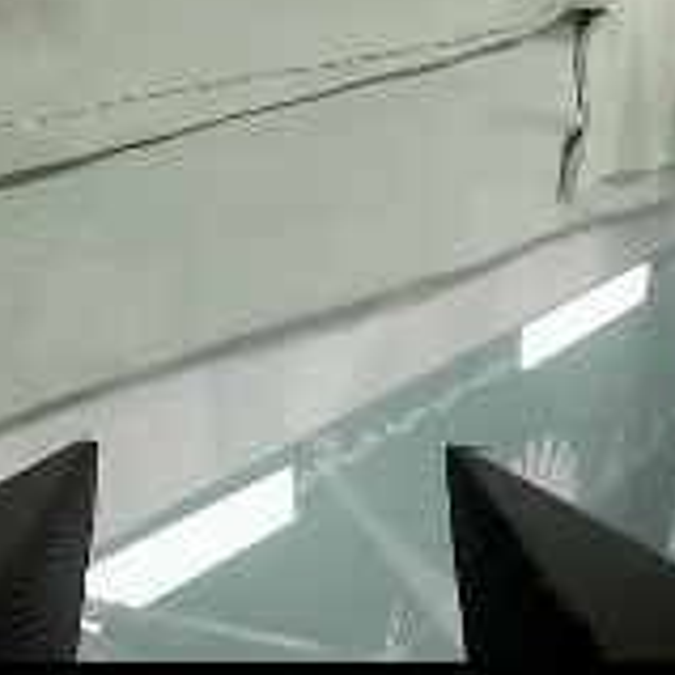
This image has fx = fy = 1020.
depth from camera for pixel (227, 154)
A) 13.7in B) 4.5in C) 7.9in
A) 13.7in
What's the 3D distance pixel (227, 154) to pixel (282, 125)?
A) 1.2in B) 0.4in C) 0.5in D) 0.8in
A) 1.2in
I wonder if pixel (350, 273) is further away from the camera than pixel (176, 163).
A) Yes B) No
A) Yes
Camera distance of pixel (163, 337)?
A) 57.0in B) 6.5in C) 27.6in D) 13.4in
D) 13.4in
the camera and pixel (282, 125) more than 35in apart?
A) Yes B) No
B) No
At what distance from the camera does pixel (413, 558) appear?
A) 19.3in B) 88.6in C) 41.3in D) 9.0in
A) 19.3in
